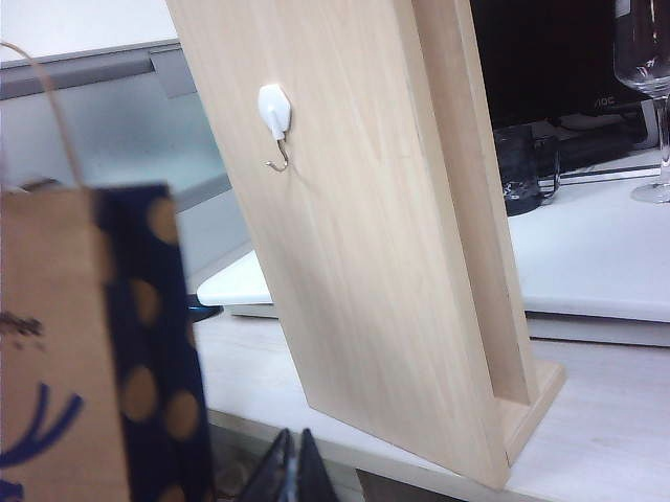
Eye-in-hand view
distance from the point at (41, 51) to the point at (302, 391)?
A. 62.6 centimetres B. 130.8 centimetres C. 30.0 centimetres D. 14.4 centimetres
A.
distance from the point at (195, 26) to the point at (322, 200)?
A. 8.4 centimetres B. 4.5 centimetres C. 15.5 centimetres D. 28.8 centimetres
C.
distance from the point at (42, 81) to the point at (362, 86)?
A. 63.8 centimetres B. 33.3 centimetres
A.
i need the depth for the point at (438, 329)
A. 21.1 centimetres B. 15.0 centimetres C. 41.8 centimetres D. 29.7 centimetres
D.
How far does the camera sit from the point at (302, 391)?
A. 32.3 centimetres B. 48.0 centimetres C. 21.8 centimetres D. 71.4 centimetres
B.
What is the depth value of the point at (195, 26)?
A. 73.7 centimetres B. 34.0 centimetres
B.
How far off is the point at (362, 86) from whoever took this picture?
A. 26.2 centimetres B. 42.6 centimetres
A.
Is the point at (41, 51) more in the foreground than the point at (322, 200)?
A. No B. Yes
A.
